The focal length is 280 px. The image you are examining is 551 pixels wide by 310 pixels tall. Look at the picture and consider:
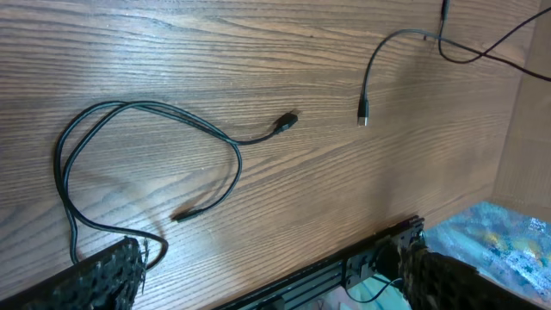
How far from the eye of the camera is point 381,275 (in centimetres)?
54.3

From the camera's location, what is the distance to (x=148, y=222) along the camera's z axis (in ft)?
1.003

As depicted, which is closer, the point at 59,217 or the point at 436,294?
the point at 436,294

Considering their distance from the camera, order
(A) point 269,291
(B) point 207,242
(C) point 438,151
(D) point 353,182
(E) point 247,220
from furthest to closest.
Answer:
(C) point 438,151, (D) point 353,182, (A) point 269,291, (E) point 247,220, (B) point 207,242

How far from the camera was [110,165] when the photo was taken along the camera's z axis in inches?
10.66

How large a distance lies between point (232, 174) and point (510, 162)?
852mm

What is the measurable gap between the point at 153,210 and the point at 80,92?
136mm

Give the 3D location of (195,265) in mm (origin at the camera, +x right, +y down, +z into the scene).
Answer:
(-102, 139, 352)

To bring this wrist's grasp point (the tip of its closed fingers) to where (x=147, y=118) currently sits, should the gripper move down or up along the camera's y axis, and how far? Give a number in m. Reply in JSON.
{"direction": "up", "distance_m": 0.071}

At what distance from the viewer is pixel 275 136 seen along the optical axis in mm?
366

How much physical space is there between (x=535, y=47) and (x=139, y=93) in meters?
0.943

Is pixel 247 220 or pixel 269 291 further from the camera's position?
pixel 269 291

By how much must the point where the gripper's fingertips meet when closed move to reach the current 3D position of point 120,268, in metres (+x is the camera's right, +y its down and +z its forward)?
(-0.045, 0.000, -0.012)

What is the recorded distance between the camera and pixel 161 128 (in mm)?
288

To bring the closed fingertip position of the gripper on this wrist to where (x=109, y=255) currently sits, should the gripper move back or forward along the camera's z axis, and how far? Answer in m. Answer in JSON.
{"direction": "back", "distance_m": 0.017}

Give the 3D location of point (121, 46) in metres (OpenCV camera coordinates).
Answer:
(-0.140, -0.098, 0.251)

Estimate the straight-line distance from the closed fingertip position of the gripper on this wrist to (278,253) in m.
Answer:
0.350

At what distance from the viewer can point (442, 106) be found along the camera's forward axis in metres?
0.569

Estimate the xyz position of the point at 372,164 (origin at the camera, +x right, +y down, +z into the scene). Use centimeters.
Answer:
(16.9, 1.5, 49.3)

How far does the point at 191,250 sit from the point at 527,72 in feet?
3.045

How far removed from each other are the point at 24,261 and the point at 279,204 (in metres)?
0.278

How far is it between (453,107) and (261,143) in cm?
47.0

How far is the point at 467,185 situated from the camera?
733 mm

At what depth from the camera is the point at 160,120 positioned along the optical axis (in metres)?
0.285

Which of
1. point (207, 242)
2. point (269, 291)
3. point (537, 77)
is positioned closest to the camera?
point (207, 242)

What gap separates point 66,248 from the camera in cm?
26.8
